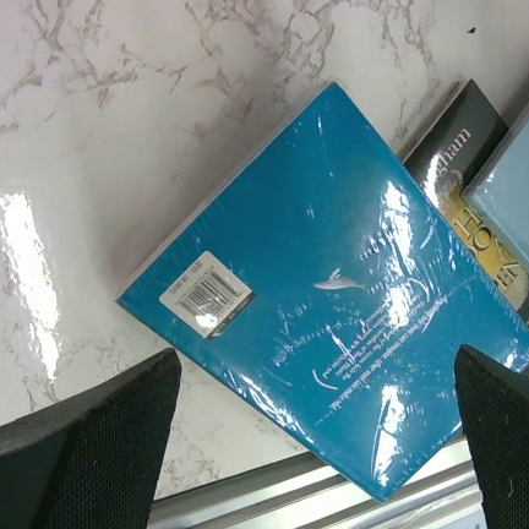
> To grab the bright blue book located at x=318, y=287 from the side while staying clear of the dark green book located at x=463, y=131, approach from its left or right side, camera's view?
Left
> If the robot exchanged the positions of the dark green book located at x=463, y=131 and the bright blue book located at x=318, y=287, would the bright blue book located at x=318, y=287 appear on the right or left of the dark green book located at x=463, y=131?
Right
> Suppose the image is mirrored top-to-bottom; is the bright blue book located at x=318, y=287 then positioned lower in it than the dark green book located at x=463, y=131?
No
